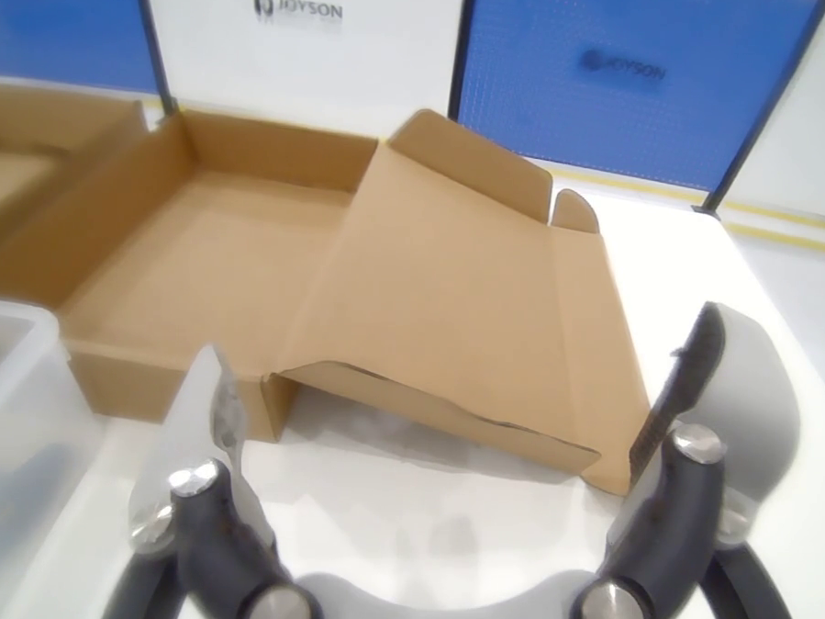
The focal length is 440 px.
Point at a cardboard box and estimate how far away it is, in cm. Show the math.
Position in the image: (414, 277)
Opposite edges: (24, 225), (623, 317)
Span in the image = sqrt((623 - 24)^2 + (317 - 225)^2) = 606 px
True span ≈ 48.8 cm
Distance from the camera = focal length * true span / span in the image = 440 * 48.8 / 606 = 35.4 cm
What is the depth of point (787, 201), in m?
2.547
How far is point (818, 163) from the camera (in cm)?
237.0
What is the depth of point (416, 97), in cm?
222.4
